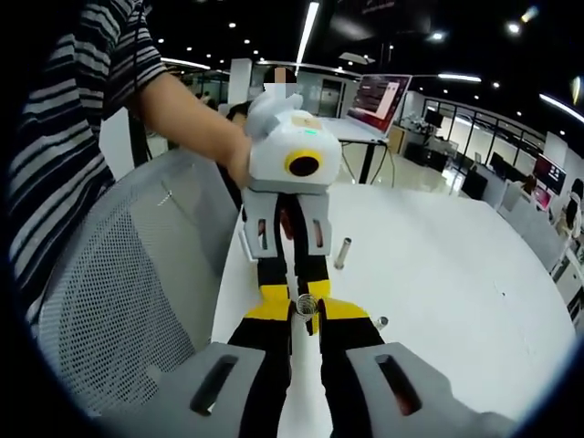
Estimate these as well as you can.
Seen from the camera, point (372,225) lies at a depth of 0.42 m.
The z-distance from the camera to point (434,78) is 3.33 m.
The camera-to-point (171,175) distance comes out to 0.24 m.
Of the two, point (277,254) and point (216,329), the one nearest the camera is point (277,254).
